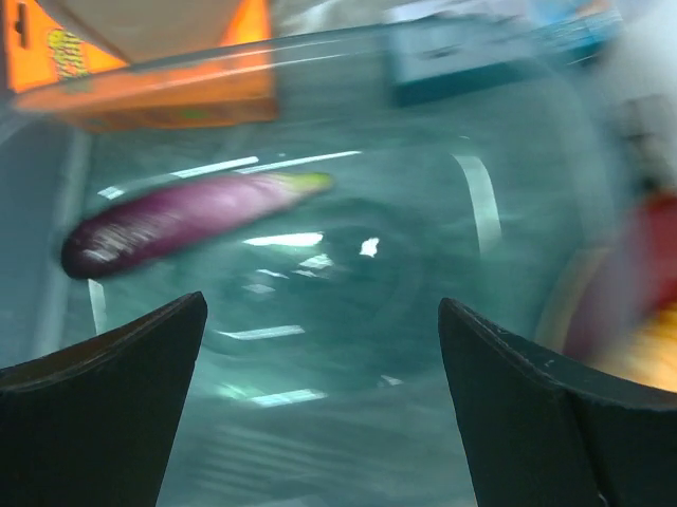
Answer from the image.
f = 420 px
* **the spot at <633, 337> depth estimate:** 27 cm.
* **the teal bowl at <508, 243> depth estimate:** 29 cm.
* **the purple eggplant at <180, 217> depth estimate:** 26 cm.
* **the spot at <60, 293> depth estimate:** 29 cm.
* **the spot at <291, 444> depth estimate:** 30 cm.
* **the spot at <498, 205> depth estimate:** 29 cm.
